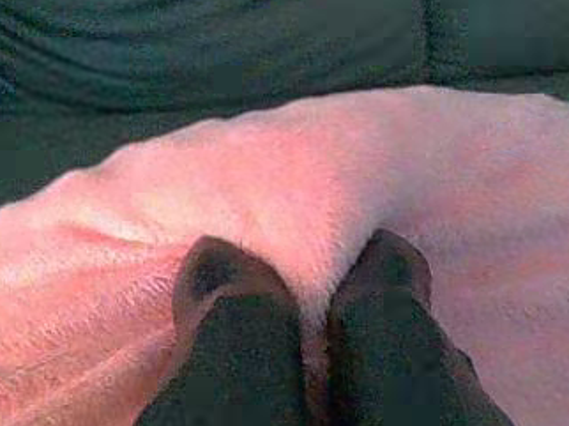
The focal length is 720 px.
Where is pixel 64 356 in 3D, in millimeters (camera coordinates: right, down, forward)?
(-33, 22, 107)

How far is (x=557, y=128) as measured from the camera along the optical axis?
13.5cm

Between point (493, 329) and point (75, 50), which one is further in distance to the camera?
point (75, 50)

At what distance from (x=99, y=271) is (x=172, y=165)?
23mm

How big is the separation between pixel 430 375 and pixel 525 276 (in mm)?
60

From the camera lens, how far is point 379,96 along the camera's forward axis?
0.128 meters

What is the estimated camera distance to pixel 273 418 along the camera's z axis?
62mm

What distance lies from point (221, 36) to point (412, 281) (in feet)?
2.115

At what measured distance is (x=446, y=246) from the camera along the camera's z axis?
4.55 inches

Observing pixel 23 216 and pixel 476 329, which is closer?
pixel 476 329

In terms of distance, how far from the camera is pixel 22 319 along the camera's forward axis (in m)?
0.116

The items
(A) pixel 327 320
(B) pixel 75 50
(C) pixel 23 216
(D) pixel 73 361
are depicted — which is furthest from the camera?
(B) pixel 75 50

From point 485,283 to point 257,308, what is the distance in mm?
55

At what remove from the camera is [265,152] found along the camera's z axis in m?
0.116

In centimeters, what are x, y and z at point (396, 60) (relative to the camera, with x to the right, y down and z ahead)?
(12.3, -16.7, 80.5)

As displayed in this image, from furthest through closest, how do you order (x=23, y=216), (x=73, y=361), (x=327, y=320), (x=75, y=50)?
(x=75, y=50) > (x=23, y=216) > (x=73, y=361) > (x=327, y=320)

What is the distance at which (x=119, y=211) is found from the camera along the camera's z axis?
4.95 inches

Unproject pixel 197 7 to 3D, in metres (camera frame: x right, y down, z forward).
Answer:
(-0.083, -0.194, 0.685)

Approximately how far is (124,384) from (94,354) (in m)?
0.012

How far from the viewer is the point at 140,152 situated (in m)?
0.137

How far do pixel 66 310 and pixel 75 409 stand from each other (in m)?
0.025

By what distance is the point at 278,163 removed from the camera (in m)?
0.112

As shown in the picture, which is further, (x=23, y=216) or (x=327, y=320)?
(x=23, y=216)
